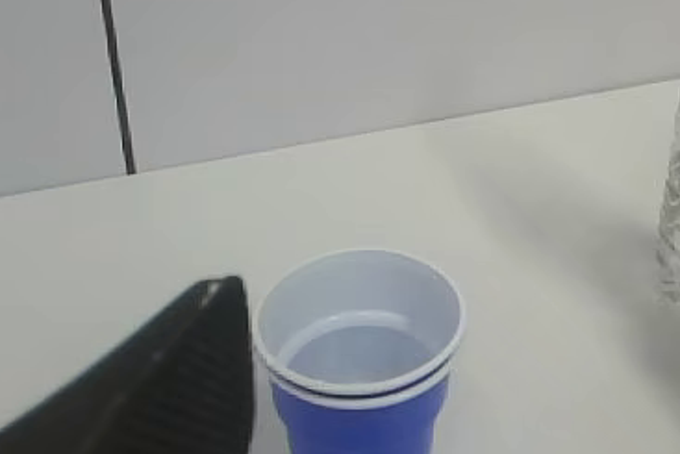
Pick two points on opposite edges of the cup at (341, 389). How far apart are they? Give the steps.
Real span ≈ 6.2 cm
Edge pixels: (267, 372), (438, 412)
Span in the image = √((438 − 267)² + (412 − 372)²) = 176 px
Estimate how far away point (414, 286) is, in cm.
36.5
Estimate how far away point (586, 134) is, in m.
0.621
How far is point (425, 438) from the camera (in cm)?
33.0
